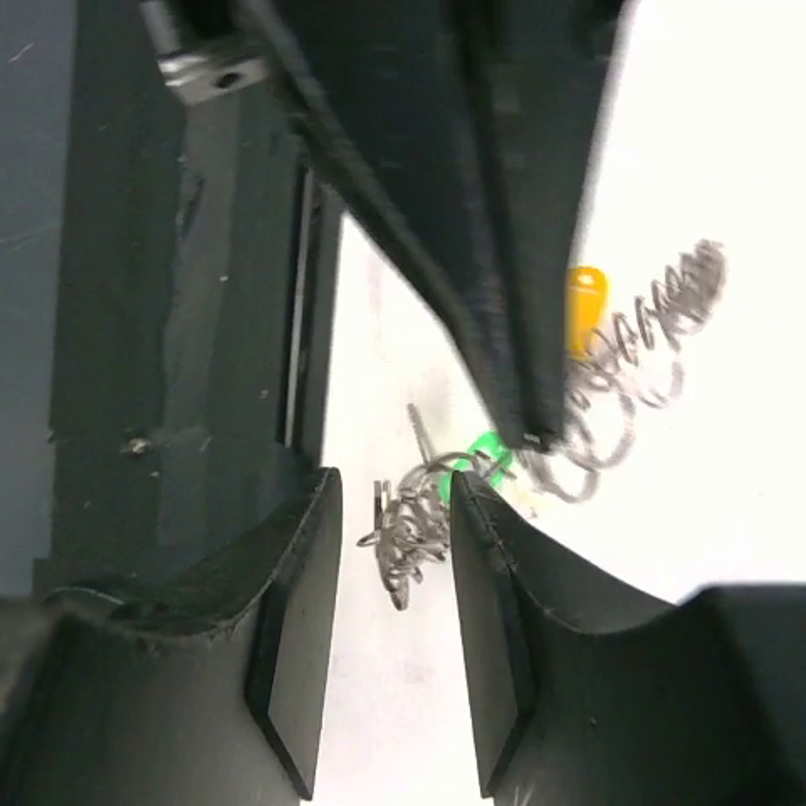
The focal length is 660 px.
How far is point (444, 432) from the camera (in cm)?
32.3
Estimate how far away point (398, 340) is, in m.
0.326
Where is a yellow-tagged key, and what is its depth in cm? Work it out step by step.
Location: (586, 301)
Edge pixels: (587, 267), (587, 345)
Size in the image = 345 − 267 = 78 px
Actual size ≈ 3.6 cm
Distance = focal length × actual size ÷ size in the image = 660 × 3.6 ÷ 78 = 30.5 cm
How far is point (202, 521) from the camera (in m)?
0.348
